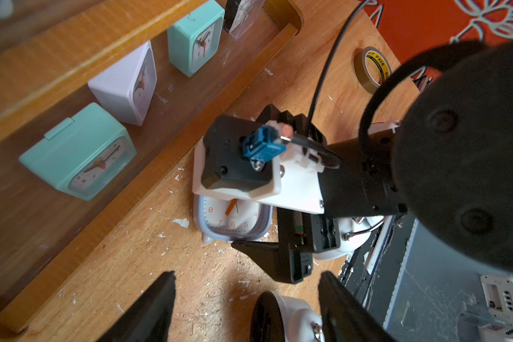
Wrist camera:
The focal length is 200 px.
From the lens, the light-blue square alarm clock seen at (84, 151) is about 14.3 cm away.
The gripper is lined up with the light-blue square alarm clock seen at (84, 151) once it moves 11.4 cm left and 3.2 cm up.
